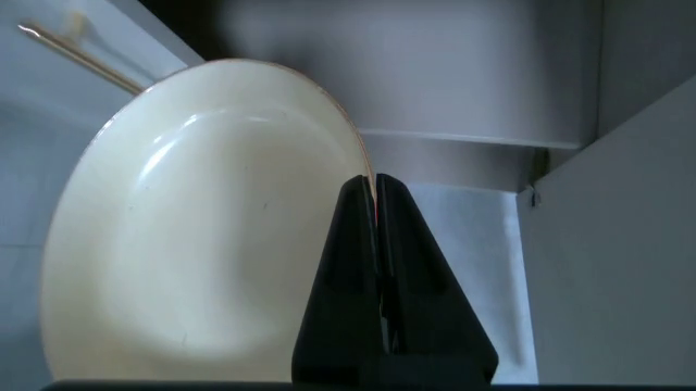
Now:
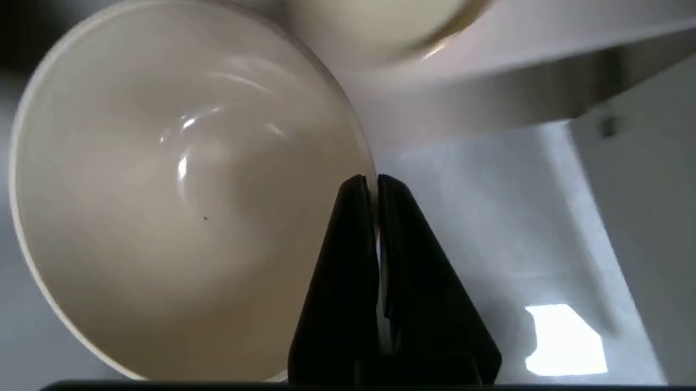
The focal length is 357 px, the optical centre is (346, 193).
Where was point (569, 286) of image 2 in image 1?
[495, 321]
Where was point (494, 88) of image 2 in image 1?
[474, 157]
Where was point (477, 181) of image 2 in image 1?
[448, 224]
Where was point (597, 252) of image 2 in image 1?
[522, 301]
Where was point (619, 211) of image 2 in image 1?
[530, 260]
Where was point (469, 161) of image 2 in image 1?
[446, 207]
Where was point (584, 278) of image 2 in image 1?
[508, 319]
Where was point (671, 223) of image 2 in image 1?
[549, 266]
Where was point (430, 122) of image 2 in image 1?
[424, 167]
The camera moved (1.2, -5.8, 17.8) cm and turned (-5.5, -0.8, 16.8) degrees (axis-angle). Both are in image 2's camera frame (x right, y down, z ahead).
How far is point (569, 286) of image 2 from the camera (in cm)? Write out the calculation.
Same point in image 1: (495, 321)
Lens distortion: small
Without the rotation = (495, 321) rotated by (5.5, 0.8, -16.8) degrees = (523, 237)
Disparity in y = 237 - 286 = -49 px
Pixels from centre = 237 - 193 = 44 px
Depth = (focal length * move down - pixels from centre * move ahead) / disparity = (357 * (-5.8) - 44 * 17.8) / (-49) = (-2070.6 - 783.2) / (-49) = -2853.8 / (-49) = 58.2 cm
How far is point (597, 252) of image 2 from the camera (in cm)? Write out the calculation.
Same point in image 1: (522, 301)
Lens distortion: small
Without the rotation = (522, 301) rotated by (5.5, 0.8, -16.8) degrees = (544, 211)
Disparity in x = 544 - 597 = -53 px
Pixels from centre = 544 - 346 = 198 px
Depth = (focal length * move right - pixels from centre * move ahead) / disparity = (357 * 1.2 - 198 * 17.8) / (-53) = (428.4 - 3524.4) / (-53) = -3096 / (-53) = 58.4 cm
